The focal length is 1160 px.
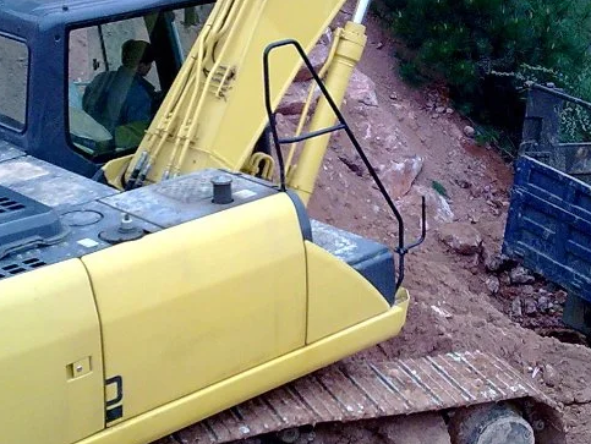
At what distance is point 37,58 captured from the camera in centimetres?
492

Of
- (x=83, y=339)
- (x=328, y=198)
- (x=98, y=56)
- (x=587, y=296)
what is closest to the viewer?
(x=83, y=339)

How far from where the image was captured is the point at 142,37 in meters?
5.36

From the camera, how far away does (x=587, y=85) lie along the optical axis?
1014 cm

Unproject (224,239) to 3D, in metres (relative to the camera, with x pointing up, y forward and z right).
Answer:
(-0.07, 4.51, -0.28)

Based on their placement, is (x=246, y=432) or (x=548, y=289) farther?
(x=548, y=289)

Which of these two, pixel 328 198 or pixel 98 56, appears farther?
pixel 328 198

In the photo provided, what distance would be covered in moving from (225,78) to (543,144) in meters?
2.83

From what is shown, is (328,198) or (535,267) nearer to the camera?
(535,267)

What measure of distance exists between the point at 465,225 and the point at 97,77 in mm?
4344

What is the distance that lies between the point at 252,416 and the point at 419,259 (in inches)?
126

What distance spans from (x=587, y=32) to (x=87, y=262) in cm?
724

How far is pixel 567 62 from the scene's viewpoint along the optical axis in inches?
396

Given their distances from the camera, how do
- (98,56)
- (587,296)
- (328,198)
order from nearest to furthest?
1. (98,56)
2. (587,296)
3. (328,198)

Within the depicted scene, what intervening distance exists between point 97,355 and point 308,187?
4.90ft

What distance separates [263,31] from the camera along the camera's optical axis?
524 centimetres

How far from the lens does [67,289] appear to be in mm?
4067

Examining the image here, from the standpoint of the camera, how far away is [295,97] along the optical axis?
9077 millimetres

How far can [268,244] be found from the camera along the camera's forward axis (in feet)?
15.2

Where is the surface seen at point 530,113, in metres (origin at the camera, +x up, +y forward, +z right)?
(0.68, 7.20, 1.47)

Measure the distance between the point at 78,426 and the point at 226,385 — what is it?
2.24 ft

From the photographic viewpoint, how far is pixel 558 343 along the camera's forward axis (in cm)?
659

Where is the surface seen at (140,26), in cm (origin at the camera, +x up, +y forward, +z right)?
(91, 532, -72)
